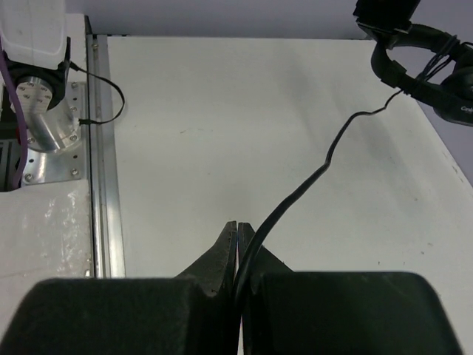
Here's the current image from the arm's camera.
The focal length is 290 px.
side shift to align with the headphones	Right: 27 centimetres.
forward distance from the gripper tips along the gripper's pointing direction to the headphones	23 centimetres.
